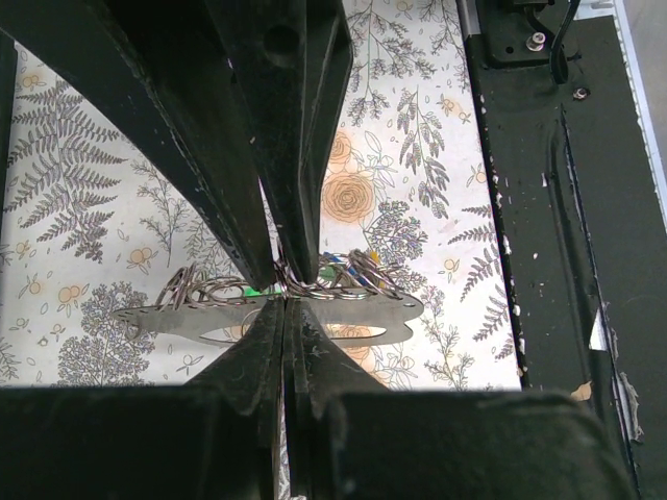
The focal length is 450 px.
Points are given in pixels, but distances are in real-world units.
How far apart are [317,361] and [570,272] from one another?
12.05 inches

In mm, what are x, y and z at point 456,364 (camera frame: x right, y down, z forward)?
(87, 81, 324)

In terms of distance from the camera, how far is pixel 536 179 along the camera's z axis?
354 millimetres

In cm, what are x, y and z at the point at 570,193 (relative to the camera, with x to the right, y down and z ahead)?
(17.8, -4.3, 35.2)

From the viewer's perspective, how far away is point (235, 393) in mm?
72

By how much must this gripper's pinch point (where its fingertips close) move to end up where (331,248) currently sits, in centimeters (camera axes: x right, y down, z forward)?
(1.3, -2.1, 18.6)

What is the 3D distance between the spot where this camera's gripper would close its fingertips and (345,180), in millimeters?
212

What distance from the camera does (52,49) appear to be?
0.083 metres

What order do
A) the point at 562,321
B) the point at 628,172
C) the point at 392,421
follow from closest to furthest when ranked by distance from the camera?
the point at 392,421 → the point at 562,321 → the point at 628,172

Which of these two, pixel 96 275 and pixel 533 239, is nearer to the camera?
pixel 96 275

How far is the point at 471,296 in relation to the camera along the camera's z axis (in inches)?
13.16

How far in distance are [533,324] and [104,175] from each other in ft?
1.114

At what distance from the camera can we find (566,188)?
35.3cm

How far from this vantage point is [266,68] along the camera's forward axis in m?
0.091

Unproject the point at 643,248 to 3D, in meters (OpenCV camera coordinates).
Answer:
(0.227, -0.001, 0.346)

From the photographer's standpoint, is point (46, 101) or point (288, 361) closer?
point (288, 361)

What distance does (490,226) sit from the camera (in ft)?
1.133

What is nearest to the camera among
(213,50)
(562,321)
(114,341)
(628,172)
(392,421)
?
(392,421)

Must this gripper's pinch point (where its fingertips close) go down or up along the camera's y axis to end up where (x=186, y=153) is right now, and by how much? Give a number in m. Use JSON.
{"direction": "up", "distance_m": 0.044}

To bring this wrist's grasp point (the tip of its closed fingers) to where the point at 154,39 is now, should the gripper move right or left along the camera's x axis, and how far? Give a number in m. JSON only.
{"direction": "left", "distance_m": 0.023}

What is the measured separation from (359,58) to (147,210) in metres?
0.208

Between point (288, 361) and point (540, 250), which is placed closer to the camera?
point (288, 361)

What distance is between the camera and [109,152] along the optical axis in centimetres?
33.9

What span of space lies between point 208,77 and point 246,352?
0.072m

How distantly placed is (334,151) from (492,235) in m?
0.135

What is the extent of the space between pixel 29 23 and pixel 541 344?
1.120 ft

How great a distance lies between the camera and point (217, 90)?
0.396ft
